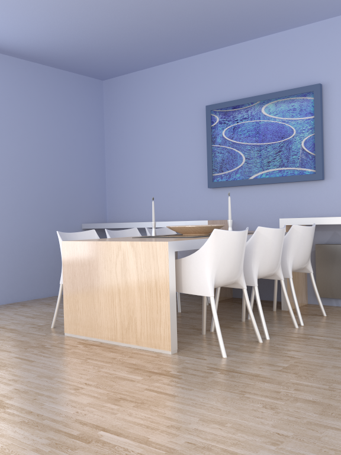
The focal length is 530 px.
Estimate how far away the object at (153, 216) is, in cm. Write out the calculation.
Edge pixels: (153, 197), (153, 235)
Actual size: about 33.6 cm
Apparent size = 235 - 197 = 38 px
Distance from the camera = focal length * actual size / apparent size = 530 * 33.6 / 38 = 468.6 cm
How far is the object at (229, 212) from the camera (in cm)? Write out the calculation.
Edge pixels: (229, 193), (229, 230)
Actual size: about 29.4 cm
Apparent size = 230 - 193 = 37 px
Distance from the camera = focal length * actual size / apparent size = 530 * 29.4 / 37 = 421.1 cm
